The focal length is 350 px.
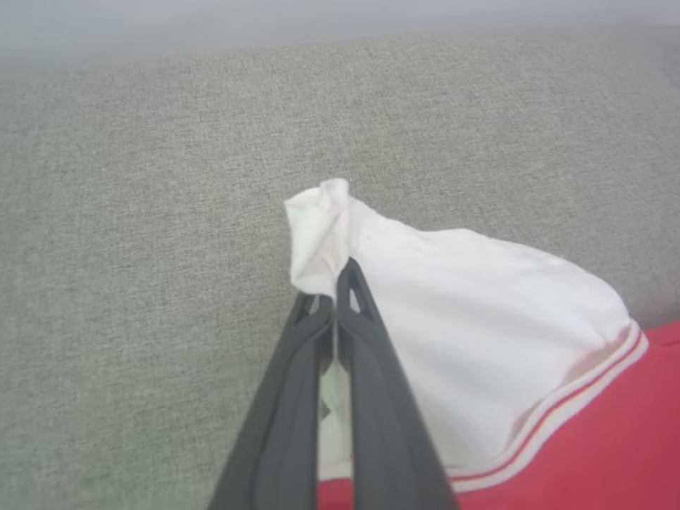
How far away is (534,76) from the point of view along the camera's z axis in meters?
0.25

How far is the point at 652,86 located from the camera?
25.9 cm

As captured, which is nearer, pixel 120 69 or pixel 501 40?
pixel 120 69

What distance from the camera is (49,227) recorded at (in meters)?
0.18

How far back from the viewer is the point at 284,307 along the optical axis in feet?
0.57

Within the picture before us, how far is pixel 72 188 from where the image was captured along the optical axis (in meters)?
0.19

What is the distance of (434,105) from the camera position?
233mm

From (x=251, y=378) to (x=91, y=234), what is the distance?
4.53 inches

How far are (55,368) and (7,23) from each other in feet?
1.29

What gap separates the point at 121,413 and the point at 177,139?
0.498ft

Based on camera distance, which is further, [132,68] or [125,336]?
[132,68]

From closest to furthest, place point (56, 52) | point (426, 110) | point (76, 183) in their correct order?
point (76, 183)
point (426, 110)
point (56, 52)

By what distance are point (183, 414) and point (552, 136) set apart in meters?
0.27

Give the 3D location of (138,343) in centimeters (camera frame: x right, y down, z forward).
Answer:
(-9.5, 4.2, 16.5)

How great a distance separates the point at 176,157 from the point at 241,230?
6.5cm

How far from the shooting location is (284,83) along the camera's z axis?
0.24 meters

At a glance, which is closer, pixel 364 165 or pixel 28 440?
pixel 28 440

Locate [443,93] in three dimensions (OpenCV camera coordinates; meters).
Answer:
(0.072, -0.114, 0.239)

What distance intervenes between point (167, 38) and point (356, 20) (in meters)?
0.22

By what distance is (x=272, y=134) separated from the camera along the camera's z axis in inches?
8.50

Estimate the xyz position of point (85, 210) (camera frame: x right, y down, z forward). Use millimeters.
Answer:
(-139, -25, 189)

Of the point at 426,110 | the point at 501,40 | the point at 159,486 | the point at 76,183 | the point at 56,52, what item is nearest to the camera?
the point at 159,486

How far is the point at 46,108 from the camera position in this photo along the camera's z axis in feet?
0.72
